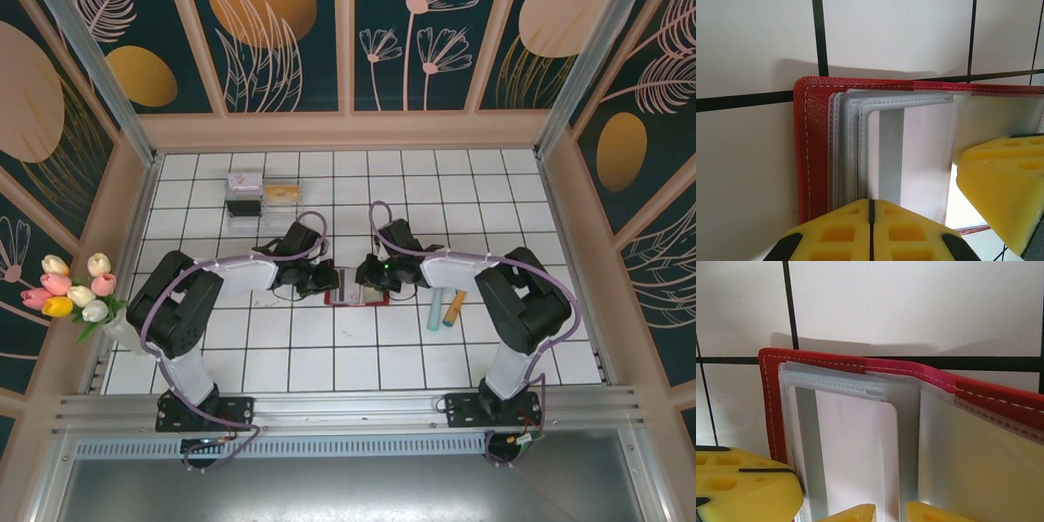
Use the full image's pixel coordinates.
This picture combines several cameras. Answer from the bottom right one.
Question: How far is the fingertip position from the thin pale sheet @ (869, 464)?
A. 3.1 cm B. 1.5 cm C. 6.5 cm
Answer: A

